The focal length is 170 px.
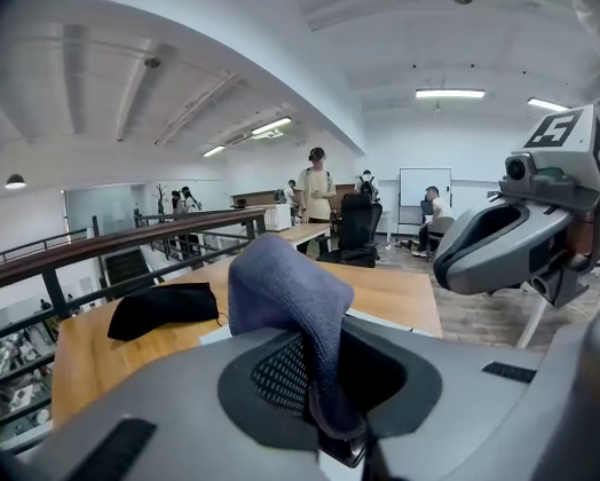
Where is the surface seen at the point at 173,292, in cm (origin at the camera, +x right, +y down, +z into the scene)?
(-36.9, 15.2, 44.2)

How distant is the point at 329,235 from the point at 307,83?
1.789 meters

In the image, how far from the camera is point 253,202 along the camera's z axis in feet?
18.522

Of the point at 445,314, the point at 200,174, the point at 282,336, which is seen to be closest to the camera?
the point at 282,336

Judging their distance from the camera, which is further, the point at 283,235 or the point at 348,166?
the point at 348,166

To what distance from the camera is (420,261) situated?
7.807 ft

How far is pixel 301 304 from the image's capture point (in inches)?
3.47

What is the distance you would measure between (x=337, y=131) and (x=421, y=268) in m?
2.461

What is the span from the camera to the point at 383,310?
0.423m

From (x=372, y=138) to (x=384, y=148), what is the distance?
38.5cm

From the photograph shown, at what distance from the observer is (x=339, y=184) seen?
4.307 metres

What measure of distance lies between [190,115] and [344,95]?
3466mm

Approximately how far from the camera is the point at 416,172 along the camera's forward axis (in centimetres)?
321.0

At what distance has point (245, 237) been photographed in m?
1.420

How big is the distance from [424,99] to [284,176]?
4.134 meters

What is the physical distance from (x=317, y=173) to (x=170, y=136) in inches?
194.87

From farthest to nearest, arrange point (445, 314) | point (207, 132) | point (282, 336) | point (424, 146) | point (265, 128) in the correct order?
1. point (207, 132)
2. point (265, 128)
3. point (424, 146)
4. point (445, 314)
5. point (282, 336)

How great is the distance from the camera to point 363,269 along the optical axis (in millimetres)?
686

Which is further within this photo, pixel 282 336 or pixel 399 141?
pixel 399 141

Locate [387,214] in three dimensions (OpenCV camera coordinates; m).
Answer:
(2.018, -0.594, 3.654)

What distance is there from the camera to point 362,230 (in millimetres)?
1781

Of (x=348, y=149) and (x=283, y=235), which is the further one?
(x=348, y=149)

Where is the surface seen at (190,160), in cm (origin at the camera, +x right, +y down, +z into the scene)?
(-382.0, -268.5, 518.8)
